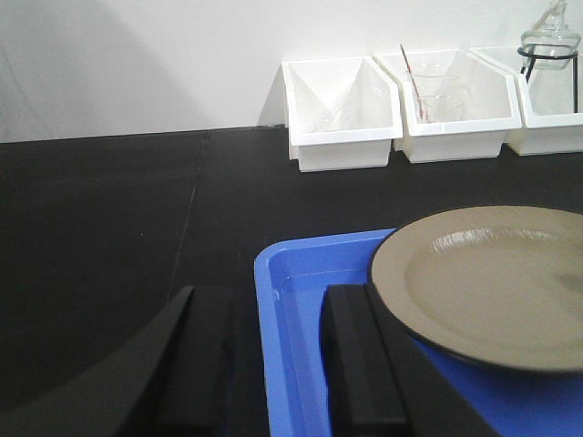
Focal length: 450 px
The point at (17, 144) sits seventy-nine centimetres from the camera.
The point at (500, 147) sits sixty-six centimetres from the camera.
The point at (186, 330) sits nine centimetres from the camera.
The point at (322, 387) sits thirty-five centimetres from the camera.
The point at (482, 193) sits fifty-seven centimetres from the camera.
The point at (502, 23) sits seventy-eight centimetres from the camera.
